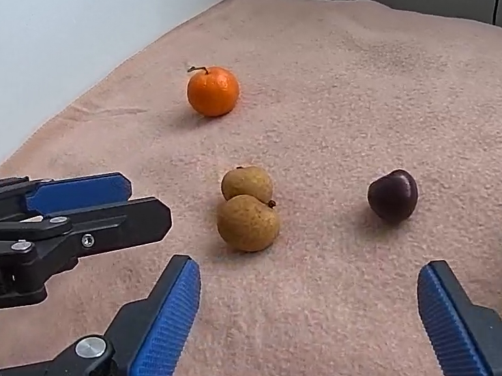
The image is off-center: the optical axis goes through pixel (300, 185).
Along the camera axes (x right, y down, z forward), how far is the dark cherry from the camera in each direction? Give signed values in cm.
4.0, 1.6, 18.7
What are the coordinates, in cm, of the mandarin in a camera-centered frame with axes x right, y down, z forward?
-6.2, -4.6, 28.0
